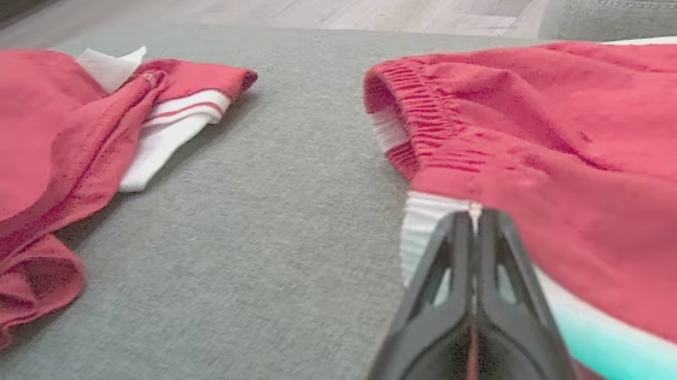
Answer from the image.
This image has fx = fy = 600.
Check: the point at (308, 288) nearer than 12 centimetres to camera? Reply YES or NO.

NO

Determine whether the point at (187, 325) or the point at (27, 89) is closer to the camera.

the point at (187, 325)

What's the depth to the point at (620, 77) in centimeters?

24.3 centimetres

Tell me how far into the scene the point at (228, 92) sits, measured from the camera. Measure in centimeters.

33.9 centimetres

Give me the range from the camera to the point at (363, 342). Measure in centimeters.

19.8 centimetres

